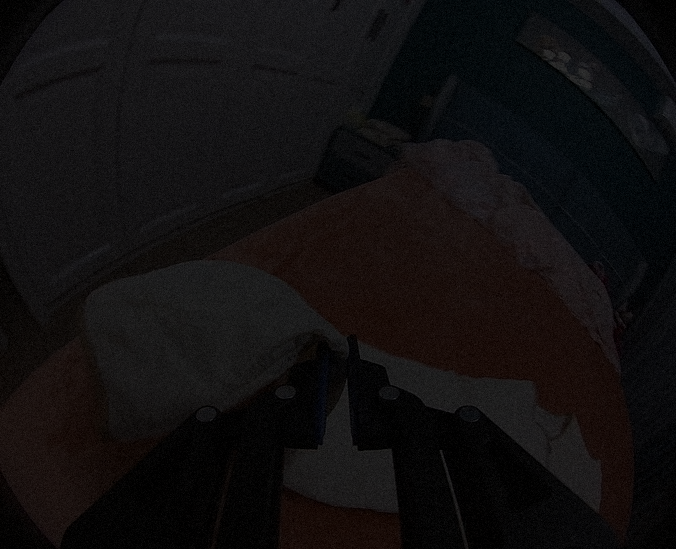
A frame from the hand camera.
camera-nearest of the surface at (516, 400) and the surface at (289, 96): the surface at (516, 400)
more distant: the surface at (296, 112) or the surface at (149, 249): the surface at (296, 112)
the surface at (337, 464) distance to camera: 0.178 metres
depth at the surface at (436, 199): 0.921 metres
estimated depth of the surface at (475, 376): 0.358 metres
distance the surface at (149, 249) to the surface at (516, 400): 1.128 metres
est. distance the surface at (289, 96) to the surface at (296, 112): 0.120 metres
